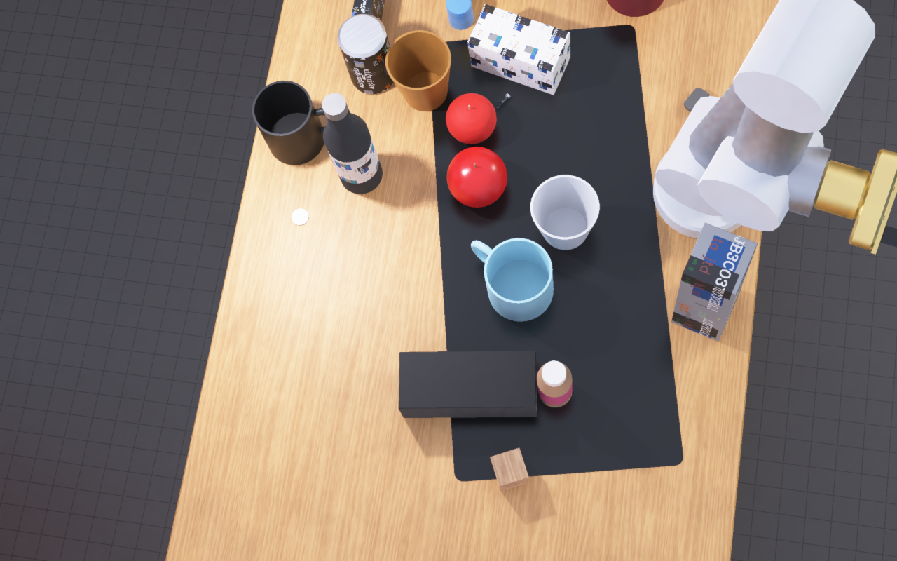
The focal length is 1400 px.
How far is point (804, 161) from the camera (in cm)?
157.5
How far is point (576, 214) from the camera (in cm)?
190.6
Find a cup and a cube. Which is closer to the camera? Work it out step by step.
Cup: at (420, 69), depth ≈ 198.3 cm
Cube: at (509, 469), depth ≈ 177.3 cm
Comparison: 177.3 < 198.3
Answer: cube
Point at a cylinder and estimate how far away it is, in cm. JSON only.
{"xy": [460, 13], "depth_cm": 196.5}
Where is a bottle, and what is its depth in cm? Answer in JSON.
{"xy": [554, 383], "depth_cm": 174.0}
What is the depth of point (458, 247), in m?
1.911
